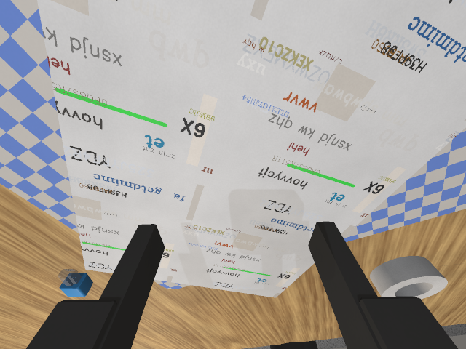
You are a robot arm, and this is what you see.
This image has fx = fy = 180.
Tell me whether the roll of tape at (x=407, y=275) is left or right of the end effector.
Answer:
right
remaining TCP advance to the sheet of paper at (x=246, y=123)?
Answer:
3.7 cm
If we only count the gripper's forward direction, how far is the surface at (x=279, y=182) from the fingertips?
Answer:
3.7 cm
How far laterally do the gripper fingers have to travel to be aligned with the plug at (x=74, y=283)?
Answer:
left by 15.3 cm
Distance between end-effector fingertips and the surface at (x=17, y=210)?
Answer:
16.5 cm
